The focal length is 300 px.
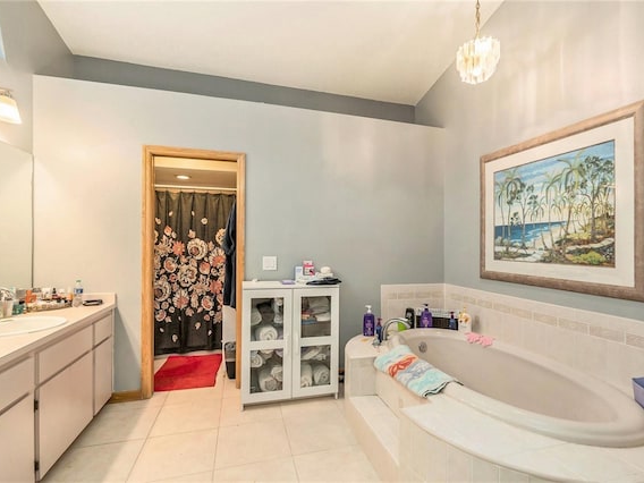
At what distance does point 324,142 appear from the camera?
276cm

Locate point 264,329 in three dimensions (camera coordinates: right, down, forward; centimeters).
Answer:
(-44, 69, 240)

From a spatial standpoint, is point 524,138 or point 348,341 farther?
point 348,341

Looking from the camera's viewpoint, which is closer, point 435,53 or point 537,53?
point 537,53

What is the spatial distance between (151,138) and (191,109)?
397 mm

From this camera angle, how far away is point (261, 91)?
124 inches

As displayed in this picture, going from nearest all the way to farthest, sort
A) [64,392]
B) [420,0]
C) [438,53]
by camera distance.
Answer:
1. [64,392]
2. [420,0]
3. [438,53]

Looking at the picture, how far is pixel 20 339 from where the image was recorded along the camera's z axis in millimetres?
1479

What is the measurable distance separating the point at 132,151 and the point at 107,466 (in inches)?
83.8

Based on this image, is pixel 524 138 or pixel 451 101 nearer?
pixel 524 138

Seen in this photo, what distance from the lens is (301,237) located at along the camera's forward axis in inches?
107

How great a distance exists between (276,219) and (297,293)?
0.69m

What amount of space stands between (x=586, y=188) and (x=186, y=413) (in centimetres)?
305

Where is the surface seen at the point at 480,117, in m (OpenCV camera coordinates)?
(1.34, -1.04, 2.46)

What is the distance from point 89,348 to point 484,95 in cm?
345

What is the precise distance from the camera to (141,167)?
2480mm

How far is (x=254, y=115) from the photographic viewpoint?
2641 millimetres

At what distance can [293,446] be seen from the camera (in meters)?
1.90

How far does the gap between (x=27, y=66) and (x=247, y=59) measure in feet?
5.11

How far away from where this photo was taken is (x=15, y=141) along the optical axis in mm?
2137

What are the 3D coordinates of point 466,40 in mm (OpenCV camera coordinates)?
(1221, -1692, 2465)

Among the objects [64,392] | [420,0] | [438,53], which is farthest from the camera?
[438,53]

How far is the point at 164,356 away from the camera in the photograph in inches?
138
